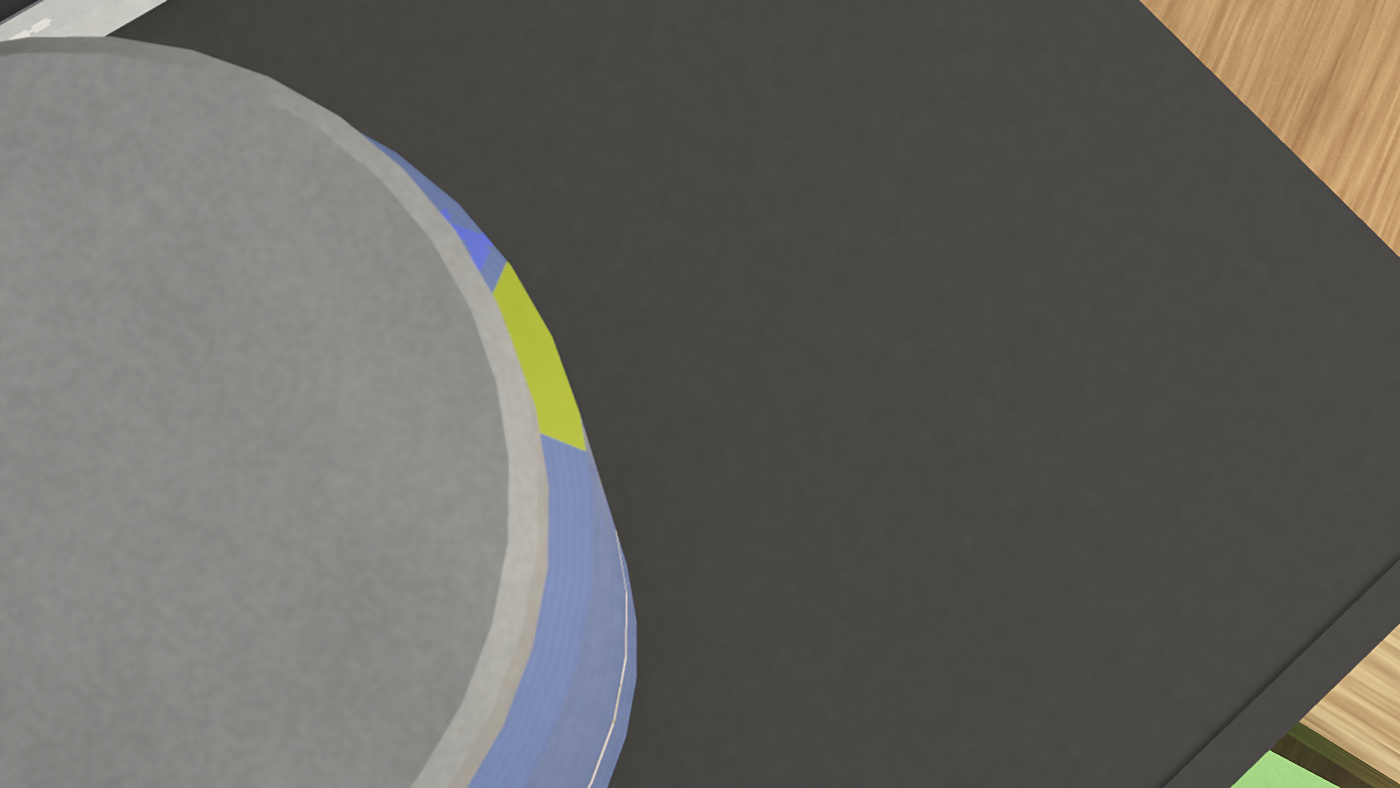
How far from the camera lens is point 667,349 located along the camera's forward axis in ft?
1.013

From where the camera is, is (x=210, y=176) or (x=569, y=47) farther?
(x=569, y=47)

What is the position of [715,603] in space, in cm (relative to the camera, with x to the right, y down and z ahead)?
(0.2, 2.6, 30.3)

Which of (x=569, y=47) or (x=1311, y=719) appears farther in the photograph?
(x=1311, y=719)

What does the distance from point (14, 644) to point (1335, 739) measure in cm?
44.7

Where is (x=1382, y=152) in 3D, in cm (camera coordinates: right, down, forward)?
(17.4, -6.2, 62.6)

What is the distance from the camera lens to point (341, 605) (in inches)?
7.03

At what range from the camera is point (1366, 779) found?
591 mm

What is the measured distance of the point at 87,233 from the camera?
0.184 meters

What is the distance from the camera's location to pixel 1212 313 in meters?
0.309

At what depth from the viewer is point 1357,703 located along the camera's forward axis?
1.954ft

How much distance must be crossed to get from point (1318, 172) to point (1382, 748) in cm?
14.8

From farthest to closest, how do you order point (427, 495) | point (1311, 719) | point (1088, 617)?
point (1311, 719) → point (1088, 617) → point (427, 495)

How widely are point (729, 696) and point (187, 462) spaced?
5.14 inches

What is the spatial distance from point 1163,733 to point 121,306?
0.160 metres

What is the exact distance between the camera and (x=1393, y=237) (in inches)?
24.46

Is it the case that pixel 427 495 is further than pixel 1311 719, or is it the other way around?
pixel 1311 719

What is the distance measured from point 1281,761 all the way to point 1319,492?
0.895 ft

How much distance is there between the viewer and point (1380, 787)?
1.934ft

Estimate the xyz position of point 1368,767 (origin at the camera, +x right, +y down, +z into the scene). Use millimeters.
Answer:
(157, 88, 576)

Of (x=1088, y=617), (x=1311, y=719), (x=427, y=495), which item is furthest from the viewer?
(x=1311, y=719)

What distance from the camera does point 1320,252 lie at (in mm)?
310
